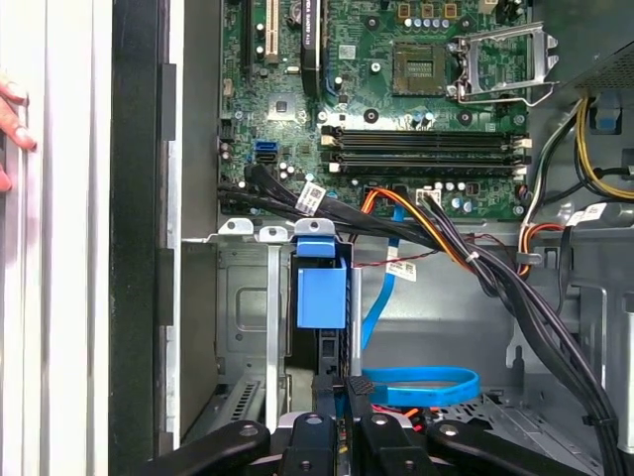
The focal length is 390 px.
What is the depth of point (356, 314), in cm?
18.3
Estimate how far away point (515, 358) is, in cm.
27.1
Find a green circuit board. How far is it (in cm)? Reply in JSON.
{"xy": [403, 88], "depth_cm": 31.2}
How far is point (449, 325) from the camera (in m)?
0.330
